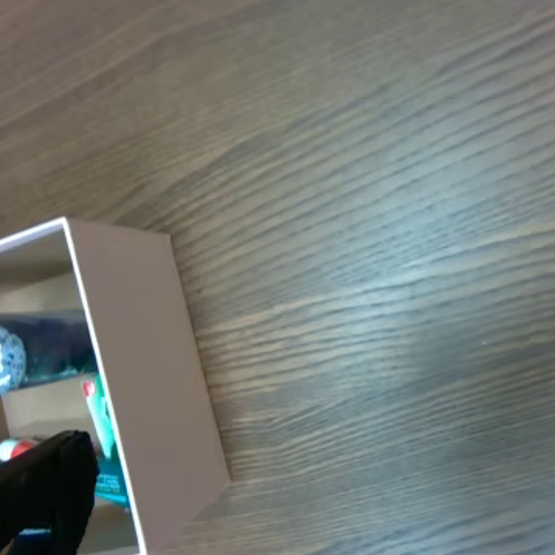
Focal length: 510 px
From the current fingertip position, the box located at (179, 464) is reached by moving 91 mm to the left, 158 mm down and 156 mm forward.
